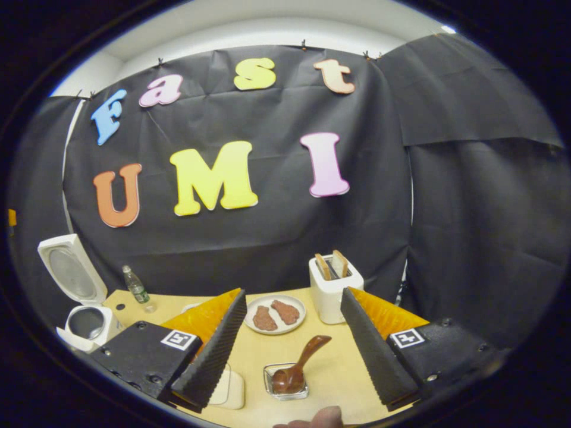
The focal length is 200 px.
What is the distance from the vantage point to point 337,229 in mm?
812

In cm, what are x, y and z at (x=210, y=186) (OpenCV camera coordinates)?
(-30.5, -12.8, 73.1)

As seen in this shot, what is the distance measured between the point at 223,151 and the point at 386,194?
768 millimetres

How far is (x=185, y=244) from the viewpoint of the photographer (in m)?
0.72

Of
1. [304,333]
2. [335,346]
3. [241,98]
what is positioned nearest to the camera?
[335,346]

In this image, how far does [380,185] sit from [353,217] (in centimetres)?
22.6

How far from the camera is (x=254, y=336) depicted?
443mm

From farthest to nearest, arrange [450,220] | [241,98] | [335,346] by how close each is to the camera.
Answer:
[241,98] → [450,220] → [335,346]

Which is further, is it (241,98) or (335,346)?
(241,98)

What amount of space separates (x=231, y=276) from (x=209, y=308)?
0.73 meters

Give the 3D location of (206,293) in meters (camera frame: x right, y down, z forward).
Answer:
(-0.368, 0.416, 0.758)

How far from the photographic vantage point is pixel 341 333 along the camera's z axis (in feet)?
1.38

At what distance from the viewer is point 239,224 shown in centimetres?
75.8

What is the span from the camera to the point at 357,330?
92 millimetres

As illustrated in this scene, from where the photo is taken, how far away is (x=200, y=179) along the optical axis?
2.362 ft

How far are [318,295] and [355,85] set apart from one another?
44.33 inches

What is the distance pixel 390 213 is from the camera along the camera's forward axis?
32.79 inches

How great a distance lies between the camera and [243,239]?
2.503 feet

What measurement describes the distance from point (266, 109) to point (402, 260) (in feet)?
3.62

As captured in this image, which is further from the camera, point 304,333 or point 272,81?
point 272,81

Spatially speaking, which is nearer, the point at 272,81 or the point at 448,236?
the point at 448,236

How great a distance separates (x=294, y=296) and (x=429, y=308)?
0.73m

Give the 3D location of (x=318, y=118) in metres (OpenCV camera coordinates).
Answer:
(0.147, -0.496, 0.764)
